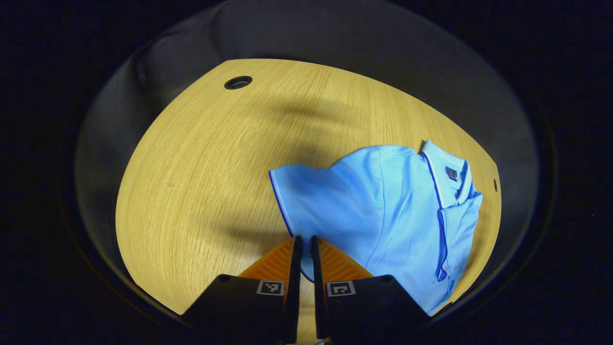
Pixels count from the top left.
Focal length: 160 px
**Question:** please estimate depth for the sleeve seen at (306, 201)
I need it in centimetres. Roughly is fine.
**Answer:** 15 centimetres.

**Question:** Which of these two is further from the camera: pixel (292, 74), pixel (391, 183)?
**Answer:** Pixel (292, 74) is the farther one.

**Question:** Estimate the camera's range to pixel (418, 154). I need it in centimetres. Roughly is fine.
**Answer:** About 20 centimetres from the camera.

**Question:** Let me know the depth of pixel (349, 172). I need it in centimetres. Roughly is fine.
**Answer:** Roughly 17 centimetres from the viewpoint.

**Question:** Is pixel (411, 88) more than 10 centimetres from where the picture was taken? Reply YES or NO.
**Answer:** YES

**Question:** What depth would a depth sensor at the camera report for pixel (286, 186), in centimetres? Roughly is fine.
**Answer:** Approximately 16 centimetres.

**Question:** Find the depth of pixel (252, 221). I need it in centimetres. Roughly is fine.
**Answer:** About 15 centimetres.

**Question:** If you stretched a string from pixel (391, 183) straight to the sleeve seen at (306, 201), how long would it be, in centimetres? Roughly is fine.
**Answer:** About 11 centimetres apart.

